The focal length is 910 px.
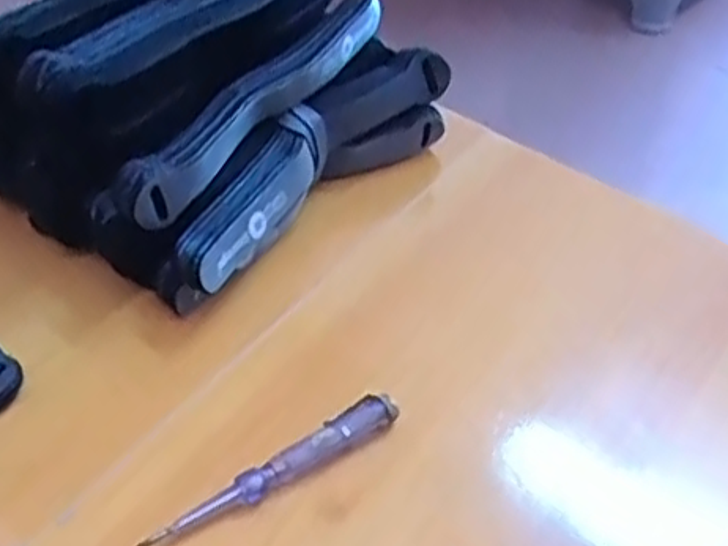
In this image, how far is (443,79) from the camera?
1.638 ft

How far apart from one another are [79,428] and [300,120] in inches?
7.27

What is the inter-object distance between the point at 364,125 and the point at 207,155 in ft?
0.345

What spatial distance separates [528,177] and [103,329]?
25.4cm

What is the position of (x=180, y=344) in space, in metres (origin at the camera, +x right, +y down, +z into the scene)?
(-0.087, 0.034, 0.430)

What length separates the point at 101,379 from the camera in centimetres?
41.8

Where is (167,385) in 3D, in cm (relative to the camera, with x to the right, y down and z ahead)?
(-9.1, 5.2, 42.1)

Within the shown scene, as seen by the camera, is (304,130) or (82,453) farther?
(304,130)

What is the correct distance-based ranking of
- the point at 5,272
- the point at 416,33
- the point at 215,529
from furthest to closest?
the point at 416,33 > the point at 5,272 > the point at 215,529

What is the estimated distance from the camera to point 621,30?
63.47 inches

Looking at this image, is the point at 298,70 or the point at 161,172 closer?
the point at 161,172

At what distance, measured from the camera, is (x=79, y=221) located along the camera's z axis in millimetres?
435

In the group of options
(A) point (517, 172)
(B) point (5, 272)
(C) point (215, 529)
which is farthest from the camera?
(A) point (517, 172)

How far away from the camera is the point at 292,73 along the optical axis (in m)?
0.457

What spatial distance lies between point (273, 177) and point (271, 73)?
5.1 cm

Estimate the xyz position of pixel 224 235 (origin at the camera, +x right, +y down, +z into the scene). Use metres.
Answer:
(-0.064, -0.017, 0.423)

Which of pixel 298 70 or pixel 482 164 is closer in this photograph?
pixel 298 70

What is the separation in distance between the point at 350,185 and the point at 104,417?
0.184 m

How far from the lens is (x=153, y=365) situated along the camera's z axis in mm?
421

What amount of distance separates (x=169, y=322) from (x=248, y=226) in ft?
0.193

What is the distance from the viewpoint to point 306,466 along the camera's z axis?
37.4 cm

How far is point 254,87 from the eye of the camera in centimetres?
44.6

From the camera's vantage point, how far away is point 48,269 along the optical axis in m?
0.448
